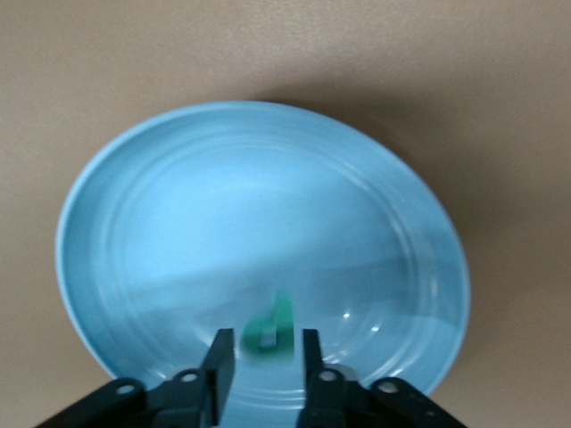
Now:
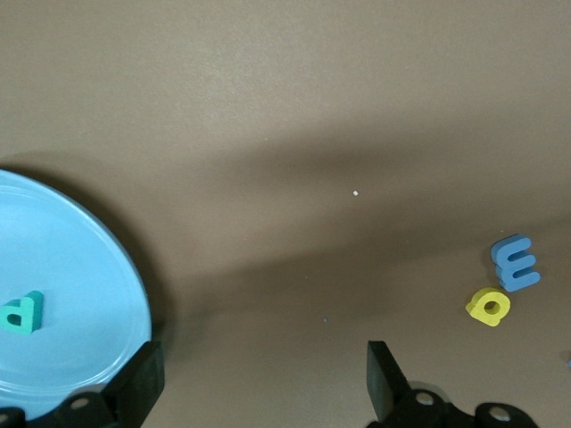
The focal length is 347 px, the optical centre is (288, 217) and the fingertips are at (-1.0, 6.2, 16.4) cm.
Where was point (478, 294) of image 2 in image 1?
out of view
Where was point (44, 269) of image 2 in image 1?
[299, 256]
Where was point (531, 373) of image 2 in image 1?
out of view
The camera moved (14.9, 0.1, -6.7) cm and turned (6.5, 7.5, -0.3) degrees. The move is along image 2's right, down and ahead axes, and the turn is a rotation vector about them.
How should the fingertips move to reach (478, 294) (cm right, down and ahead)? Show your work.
Same point in image 1: out of view, so can't triangulate
Depth by eye ≈ 24.0 cm
Right of the camera ≈ 13.3 cm
Down from the camera ≈ 5.4 cm
From the fingertips = (right, down, depth) − fingertips = (13.3, 5.4, 24.0) − (-1.0, 6.2, 16.4) = (14.3, -0.8, 7.6) cm
Would the fingertips close on that exact spot? no
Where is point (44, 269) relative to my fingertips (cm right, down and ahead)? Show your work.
Same point in image 1: (299, 256)
Lens distortion: small
Corrected for the turn = (299, 256) rotated by (-6.5, -7.5, 0.3) degrees = (253, 297)
Shift in x = 253 − 44 = 209 px
Pixels from centre = 253 − 288 = -35 px
Depth = (focal length × move right − pixels from centre × move ahead) ÷ shift = (347 × 14.9 − (-35) × (-6.7)) ÷ 209 = (5170.3 − 234.5) ÷ 209 = 4935.8 ÷ 209 = 23.6 cm
Right of the camera ≈ -16.8 cm
Down from the camera ≈ 3.6 cm
From the fingertips = (right, down, depth) − fingertips = (-16.8, 3.6, 23.6) − (-1.0, 6.2, 16.4) = (-15.8, -2.6, 7.2) cm
Would the fingertips close on that exact spot? no
